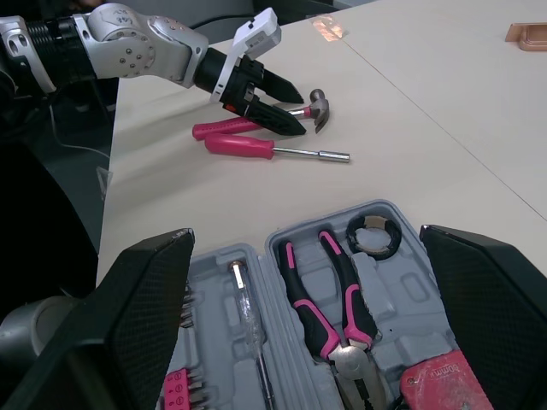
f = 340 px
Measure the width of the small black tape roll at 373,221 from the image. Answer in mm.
Probably around 45 millimetres.
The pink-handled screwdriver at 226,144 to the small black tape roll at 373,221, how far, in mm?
roughly 194 millimetres
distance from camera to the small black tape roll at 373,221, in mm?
Looks like 292 millimetres.
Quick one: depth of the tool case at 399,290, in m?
About 0.249 metres from the camera.
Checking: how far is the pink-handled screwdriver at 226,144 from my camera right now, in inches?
Looks like 15.5 inches.
